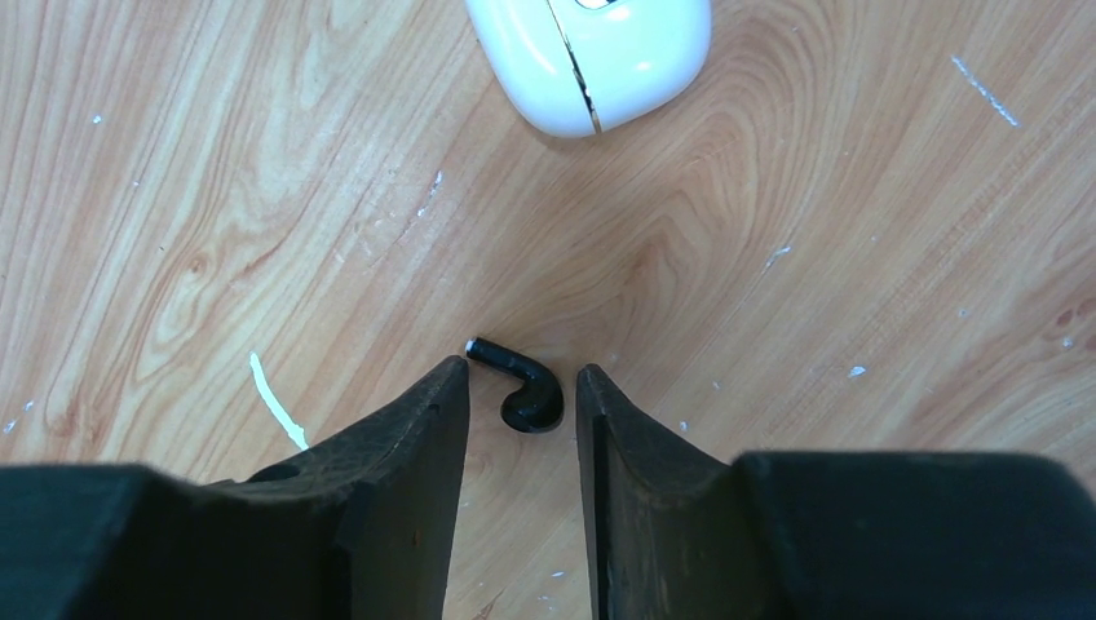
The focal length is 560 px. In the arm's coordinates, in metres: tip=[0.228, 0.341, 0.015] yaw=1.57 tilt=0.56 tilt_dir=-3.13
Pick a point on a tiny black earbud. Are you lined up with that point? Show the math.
Tiny black earbud: pixel (530, 407)
Where the gripper would land: (520, 372)
Error right in the picture: about 0.003 m
Error up in the picture: about -0.010 m
Picture right, in the arm's axes = (cos(yaw), sin(yaw)) = (cos(1.57), sin(1.57)) = (0.001, 1.000)
Picture up, in the arm's axes = (-sin(yaw), cos(yaw)) = (-1.000, 0.001)
Move = error right * picture right + error up * picture up = 0.003 * (0.001, 1.000) + (-0.010) * (-1.000, 0.001) = (0.010, 0.003) m
New position = tip + move = (0.228, 0.341) + (0.010, 0.003) = (0.238, 0.344) m
Distance to move = sqrt(0.010^2 + 0.003^2) = 0.010 m
Lined up (within 0.02 m)? 0.010 < 0.02, so yes
